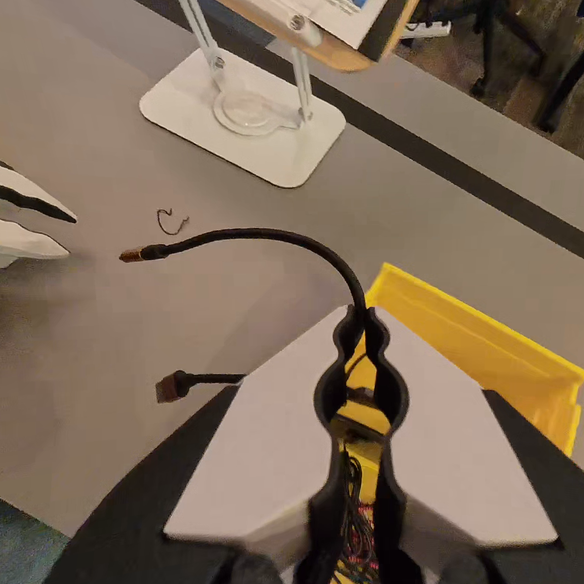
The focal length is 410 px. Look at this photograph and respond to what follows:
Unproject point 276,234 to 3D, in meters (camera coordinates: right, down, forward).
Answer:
(-0.004, -0.022, 0.181)

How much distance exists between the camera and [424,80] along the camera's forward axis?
66.4cm

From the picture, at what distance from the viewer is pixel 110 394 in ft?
1.307

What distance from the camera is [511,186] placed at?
22.34 inches

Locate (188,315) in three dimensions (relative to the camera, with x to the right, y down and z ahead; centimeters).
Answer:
(-10.0, 3.0, 44.3)

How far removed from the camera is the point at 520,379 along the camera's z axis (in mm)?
365

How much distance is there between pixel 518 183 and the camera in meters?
0.571

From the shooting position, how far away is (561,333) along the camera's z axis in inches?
17.81

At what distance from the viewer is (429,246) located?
50.6cm

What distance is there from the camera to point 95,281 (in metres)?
0.456

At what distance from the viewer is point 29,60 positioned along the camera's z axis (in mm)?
604
